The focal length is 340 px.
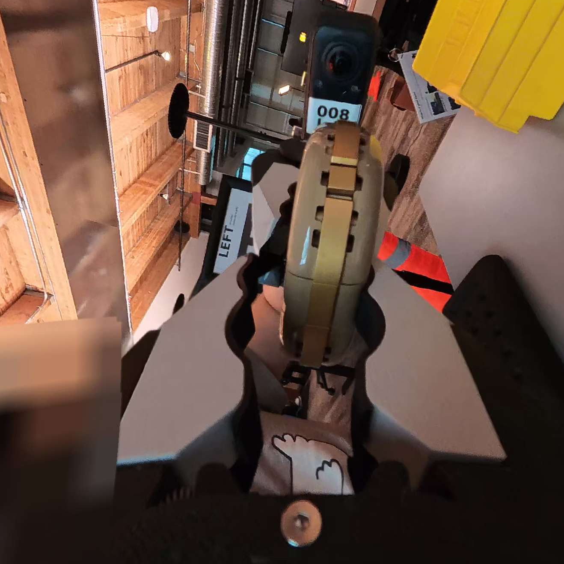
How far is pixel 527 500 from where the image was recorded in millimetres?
53

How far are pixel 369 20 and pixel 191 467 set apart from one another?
25.7 centimetres

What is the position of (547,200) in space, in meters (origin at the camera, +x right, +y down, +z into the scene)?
(0.239, -0.073, 0.290)

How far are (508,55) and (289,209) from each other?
0.255m

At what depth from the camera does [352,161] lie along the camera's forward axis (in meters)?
0.104

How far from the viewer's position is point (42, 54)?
251.2cm

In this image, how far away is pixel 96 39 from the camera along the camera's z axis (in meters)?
2.419

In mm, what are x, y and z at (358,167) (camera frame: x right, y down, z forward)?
(24, -35, 104)

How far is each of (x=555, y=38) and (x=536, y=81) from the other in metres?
0.031

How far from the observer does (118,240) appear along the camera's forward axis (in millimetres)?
3544

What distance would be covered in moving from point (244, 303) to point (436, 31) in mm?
509

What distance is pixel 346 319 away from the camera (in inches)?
4.52

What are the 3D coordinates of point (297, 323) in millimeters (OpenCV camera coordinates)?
(6, 14, 118)

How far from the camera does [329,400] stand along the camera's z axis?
339.9 cm

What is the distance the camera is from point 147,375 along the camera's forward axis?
8.2 cm

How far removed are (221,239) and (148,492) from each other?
2.499ft

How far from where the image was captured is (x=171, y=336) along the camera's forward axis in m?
0.093
